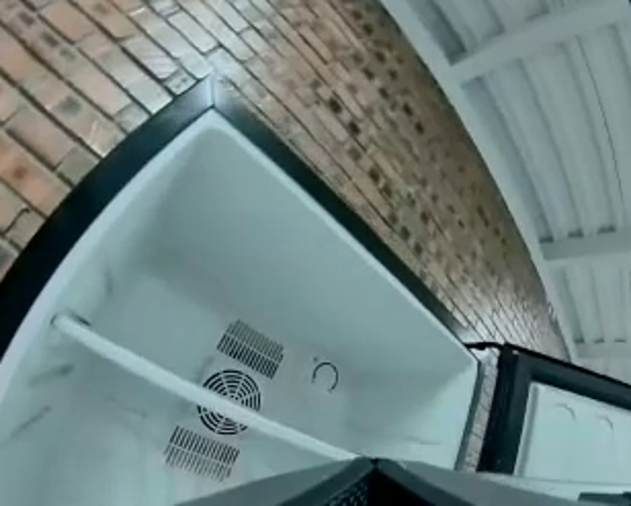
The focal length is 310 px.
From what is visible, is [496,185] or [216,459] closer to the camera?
[216,459]

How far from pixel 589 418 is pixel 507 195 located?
1579mm

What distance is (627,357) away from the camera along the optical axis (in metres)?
2.167

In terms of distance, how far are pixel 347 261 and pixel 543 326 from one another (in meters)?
2.101

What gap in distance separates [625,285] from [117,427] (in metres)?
3.230

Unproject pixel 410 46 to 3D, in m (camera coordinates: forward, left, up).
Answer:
(1.151, -0.358, 0.870)

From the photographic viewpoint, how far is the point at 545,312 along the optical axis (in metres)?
1.743

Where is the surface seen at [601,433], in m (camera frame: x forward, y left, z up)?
(0.219, -0.322, -0.196)

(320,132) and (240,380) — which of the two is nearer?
(240,380)

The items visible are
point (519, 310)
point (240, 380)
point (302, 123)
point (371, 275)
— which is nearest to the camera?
point (371, 275)

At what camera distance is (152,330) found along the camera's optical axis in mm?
331

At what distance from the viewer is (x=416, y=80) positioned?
1117 mm

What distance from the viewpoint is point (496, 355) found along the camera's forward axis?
30.7cm

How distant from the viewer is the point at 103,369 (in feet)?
0.961

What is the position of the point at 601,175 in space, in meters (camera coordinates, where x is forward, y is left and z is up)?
(1.455, -1.749, 0.576)

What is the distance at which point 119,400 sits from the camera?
29.3 centimetres

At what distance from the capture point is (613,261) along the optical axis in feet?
5.386

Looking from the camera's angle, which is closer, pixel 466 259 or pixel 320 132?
pixel 320 132

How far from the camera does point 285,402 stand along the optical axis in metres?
0.393

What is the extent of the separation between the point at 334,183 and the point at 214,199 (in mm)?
528

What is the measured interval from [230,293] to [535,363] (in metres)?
0.372

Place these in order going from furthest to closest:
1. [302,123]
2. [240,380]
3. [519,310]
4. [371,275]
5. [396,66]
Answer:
[519,310] > [396,66] > [302,123] > [240,380] > [371,275]

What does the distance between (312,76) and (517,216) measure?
1.447m
